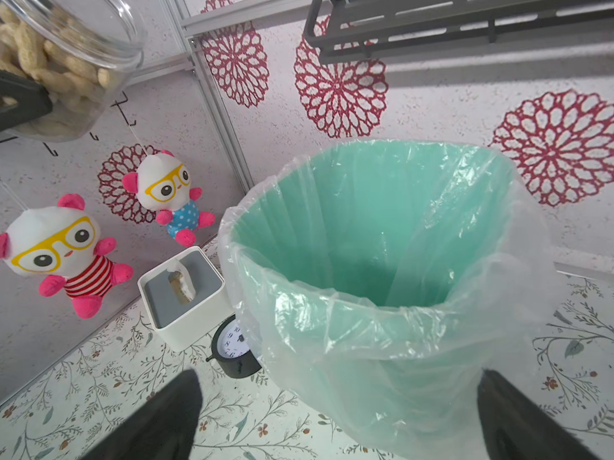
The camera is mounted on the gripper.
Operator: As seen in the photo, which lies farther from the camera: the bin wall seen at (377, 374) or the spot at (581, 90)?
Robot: spot at (581, 90)
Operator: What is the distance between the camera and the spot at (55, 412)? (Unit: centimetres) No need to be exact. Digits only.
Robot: 50
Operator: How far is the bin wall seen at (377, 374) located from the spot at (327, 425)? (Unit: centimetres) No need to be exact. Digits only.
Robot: 23
